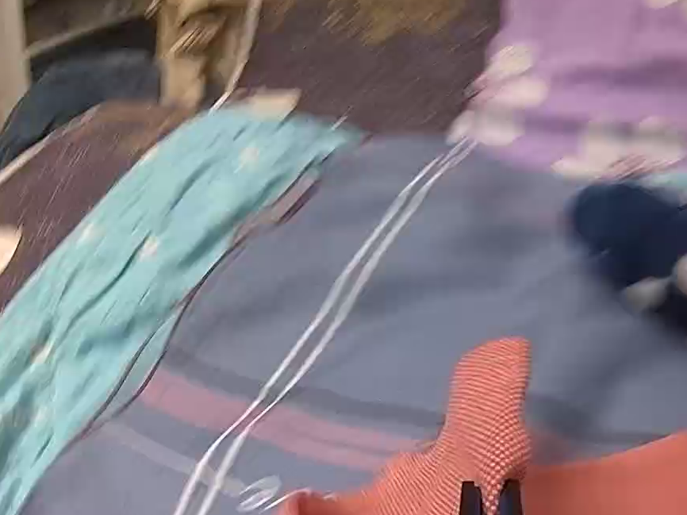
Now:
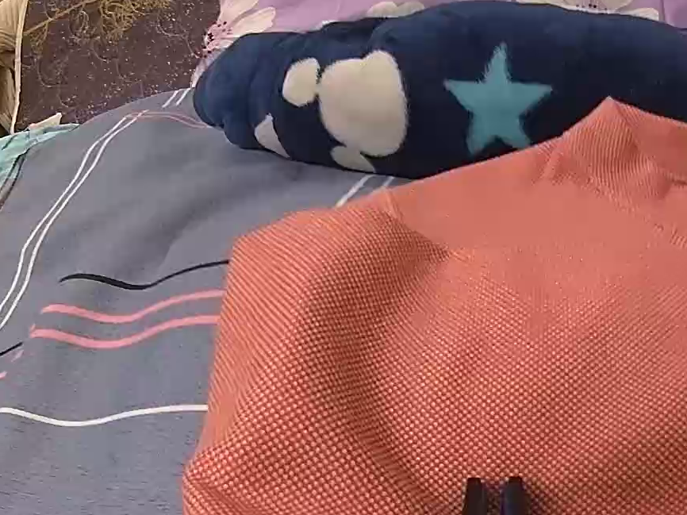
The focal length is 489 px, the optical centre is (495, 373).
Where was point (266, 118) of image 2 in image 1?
[652, 281]
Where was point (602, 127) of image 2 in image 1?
out of view
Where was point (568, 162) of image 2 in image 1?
out of view
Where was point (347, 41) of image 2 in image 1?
out of view
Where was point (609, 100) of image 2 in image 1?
out of view
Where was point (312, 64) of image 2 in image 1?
out of view
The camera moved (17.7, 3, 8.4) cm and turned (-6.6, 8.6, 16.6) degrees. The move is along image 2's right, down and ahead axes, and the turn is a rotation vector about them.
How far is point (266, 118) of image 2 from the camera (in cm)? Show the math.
Match in image 1: (652, 281)
Lens distortion: too large to triangulate
Estimated depth ~ 25.0 cm
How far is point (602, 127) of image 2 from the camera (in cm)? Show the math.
Match in image 1: out of view, so can't triangulate
Estimated depth ~ 18.4 cm
